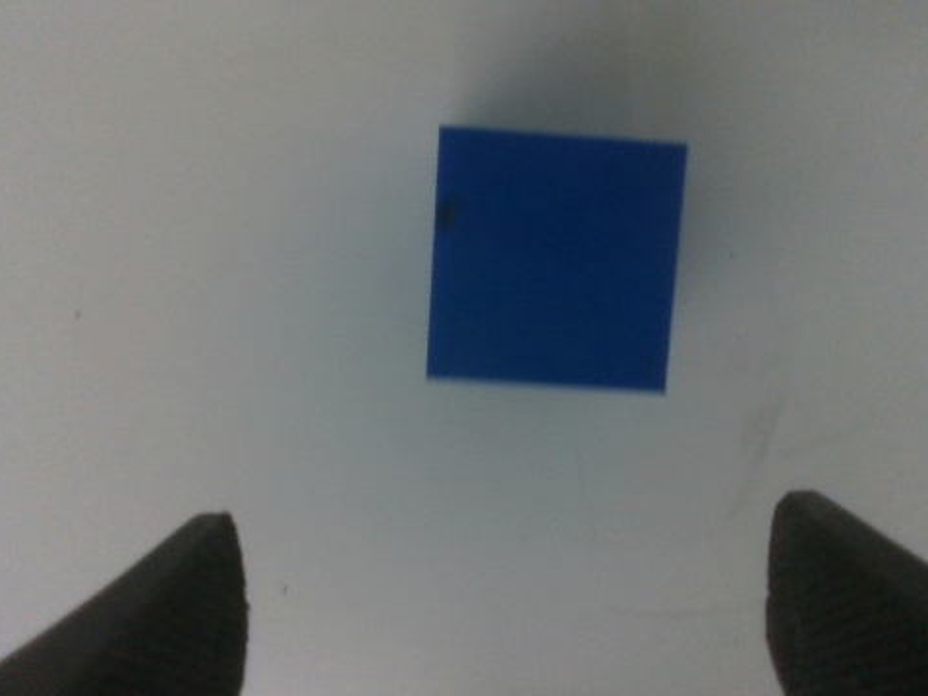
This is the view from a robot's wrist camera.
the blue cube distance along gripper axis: 65 millimetres.
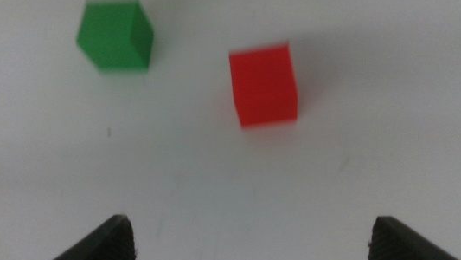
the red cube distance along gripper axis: 194 millimetres.
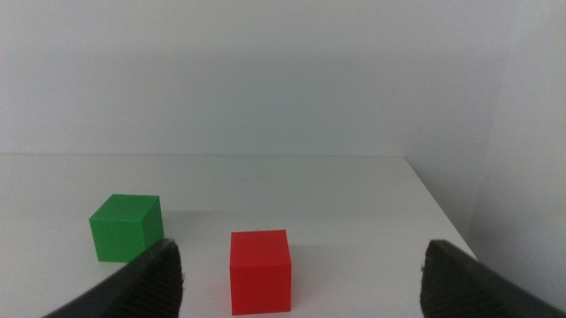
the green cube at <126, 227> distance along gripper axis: 233 millimetres.
